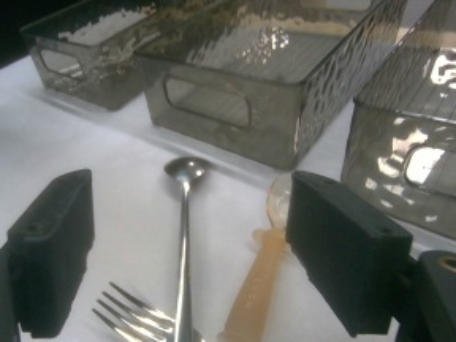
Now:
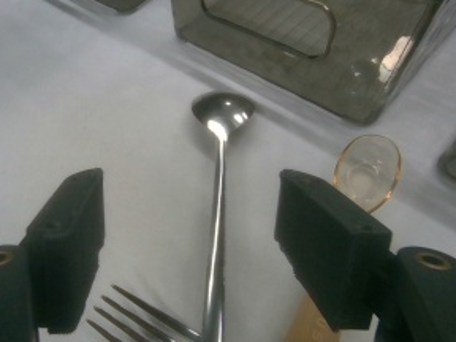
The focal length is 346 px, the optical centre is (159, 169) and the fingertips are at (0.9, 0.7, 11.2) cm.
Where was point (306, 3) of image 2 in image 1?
[231, 94]
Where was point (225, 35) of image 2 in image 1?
[187, 120]
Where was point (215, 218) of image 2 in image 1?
[183, 240]
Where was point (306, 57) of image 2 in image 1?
[240, 128]
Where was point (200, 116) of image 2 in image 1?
[171, 173]
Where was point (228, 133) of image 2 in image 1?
[190, 181]
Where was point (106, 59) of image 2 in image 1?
[100, 141]
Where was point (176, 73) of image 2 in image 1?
[153, 148]
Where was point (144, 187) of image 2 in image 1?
[130, 225]
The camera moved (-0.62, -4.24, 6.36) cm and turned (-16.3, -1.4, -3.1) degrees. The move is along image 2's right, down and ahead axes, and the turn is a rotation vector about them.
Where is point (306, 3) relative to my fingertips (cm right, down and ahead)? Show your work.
Match in image 1: (231, 94)
Lens distortion: small
Without the rotation = (231, 94) rotated by (16.3, 1.4, 3.1) degrees = (256, -15)
Shift in x = 256 - 306 = -50 px
Pixels from centre = 256 - 159 = 97 px
Depth = (focal length * move right - pixels from centre * move ahead) / shift = (346 * (-0.62) - 97 * 6.36) / (-50) = (-214.52 - 616.92) / (-50) = -831.44 / (-50) = 16.6 cm
Right of the camera = (x - centre x) * depth / focal length = (306 - 159) * 16.6 / 346 = 7.1 cm
Down from the camera = (y - centre y) * depth / focal length = (3 - 169) * 16.6 / 346 = -8.0 cm
Offset = (right, down, depth) - fingertips = (7.1, -8.0, 16.6) - (0.9, 0.7, 11.2) = (6.2, -8.7, 5.4) cm
Between the fingers? no
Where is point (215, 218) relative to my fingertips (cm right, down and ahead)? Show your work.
Match in image 1: (183, 240)
Lens distortion: small
Without the rotation = (183, 240) rotated by (16.3, 1.4, 3.1) degrees = (190, 142)
Shift in y = 142 - 218 = -76 px
Pixels from centre = 142 - 169 = -27 px
Depth = (focal length * move down - pixels from centre * move ahead) / shift = (346 * (-4.24) - (-27) * 6.36) / (-76) = (-1467.04 - (-171.72)) / (-76) = -1295.32 / (-76) = 17.0 cm
Right of the camera = (x - centre x) * depth / focal length = (215 - 159) * 17.0 / 346 = 2.8 cm
Down from the camera = (y - centre y) * depth / focal length = (218 - 169) * 17.0 / 346 = 2.4 cm
Offset = (right, down, depth) - fingertips = (2.8, 2.4, 17.0) - (0.9, 0.7, 11.2) = (1.9, 1.7, 5.8) cm
Between the fingers? no
